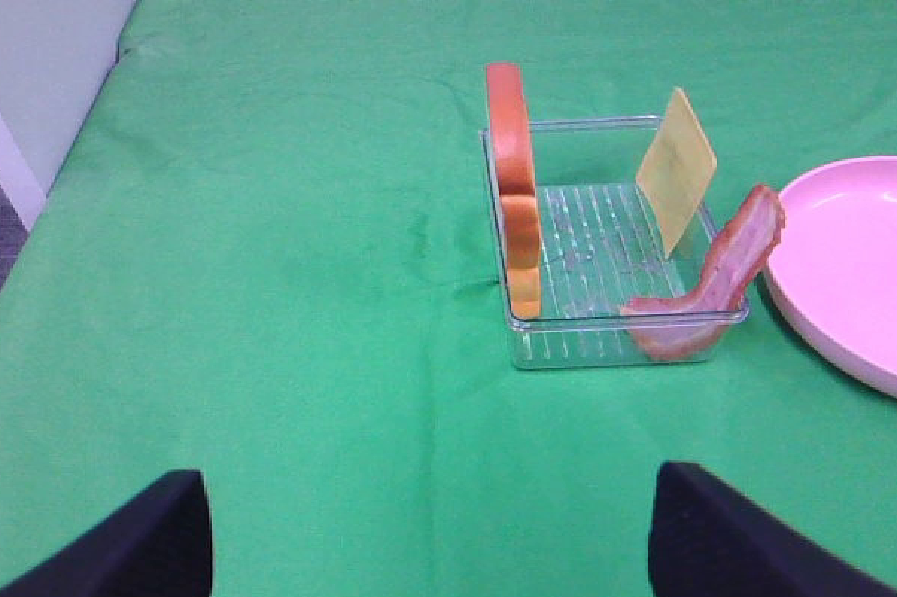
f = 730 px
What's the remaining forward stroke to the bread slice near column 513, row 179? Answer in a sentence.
Measured along the approach axis, the fingertips are short of the bread slice near column 513, row 179 by 29.0 centimetres.

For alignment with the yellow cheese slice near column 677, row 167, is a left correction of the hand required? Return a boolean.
False

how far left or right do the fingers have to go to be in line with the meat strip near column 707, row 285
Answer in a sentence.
Taken left-right from the claw, the meat strip near column 707, row 285 is located 17.2 centimetres right.

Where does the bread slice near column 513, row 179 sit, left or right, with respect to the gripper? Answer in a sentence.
The lateral correction needed for the bread slice near column 513, row 179 is to the right.

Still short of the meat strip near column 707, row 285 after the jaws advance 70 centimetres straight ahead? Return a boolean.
False

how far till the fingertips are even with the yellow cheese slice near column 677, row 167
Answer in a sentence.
The approach-axis offset between the TCP and the yellow cheese slice near column 677, row 167 is 38.4 centimetres.

